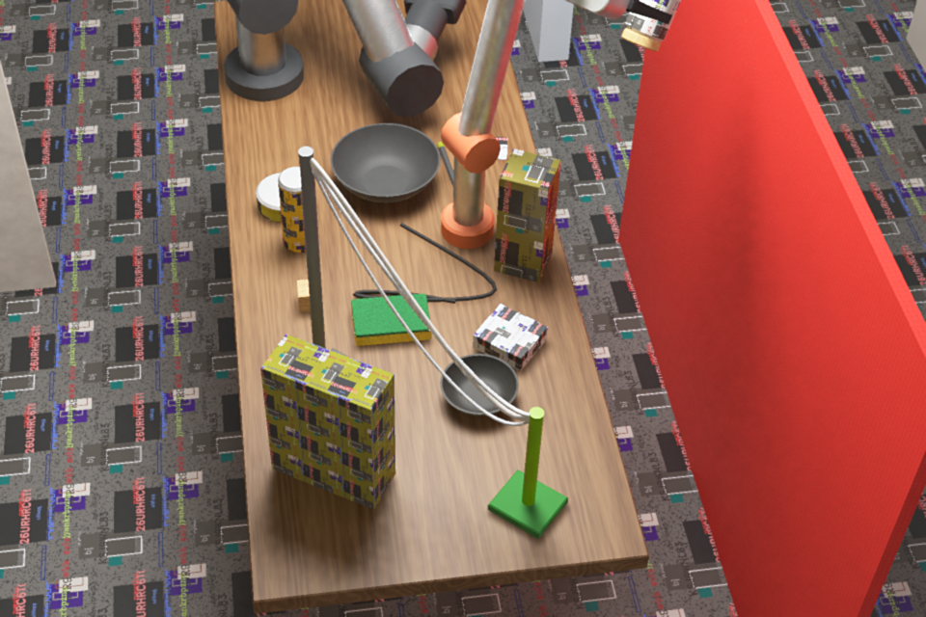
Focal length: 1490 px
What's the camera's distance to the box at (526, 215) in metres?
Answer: approximately 2.15 meters
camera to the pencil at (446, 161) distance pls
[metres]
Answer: approximately 2.41 meters
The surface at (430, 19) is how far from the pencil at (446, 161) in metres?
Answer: approximately 0.24 meters
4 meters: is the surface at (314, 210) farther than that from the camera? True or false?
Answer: false
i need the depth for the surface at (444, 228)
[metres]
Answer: approximately 2.28 meters
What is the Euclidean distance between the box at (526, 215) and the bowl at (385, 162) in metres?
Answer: approximately 0.35 meters
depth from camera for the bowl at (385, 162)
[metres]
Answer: approximately 2.41 meters
